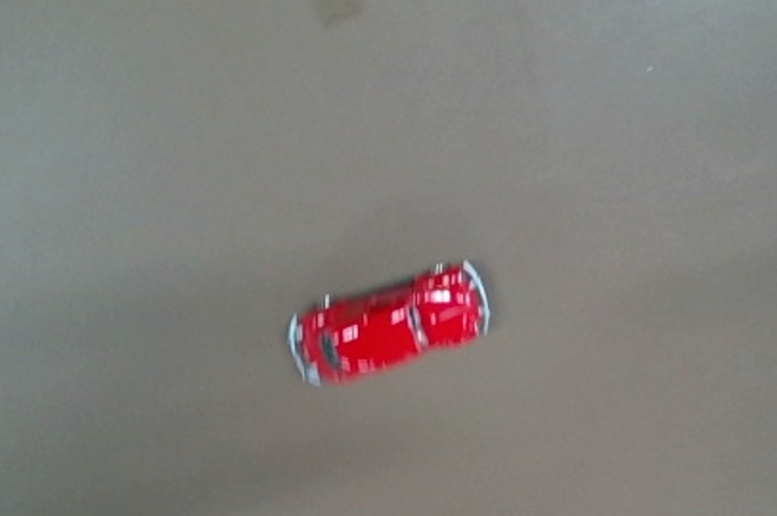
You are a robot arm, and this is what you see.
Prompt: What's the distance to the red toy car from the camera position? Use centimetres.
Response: 42.6

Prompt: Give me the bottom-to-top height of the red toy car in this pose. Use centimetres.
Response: 2.7

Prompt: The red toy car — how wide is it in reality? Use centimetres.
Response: 4.7

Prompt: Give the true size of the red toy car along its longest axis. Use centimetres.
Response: 12.0

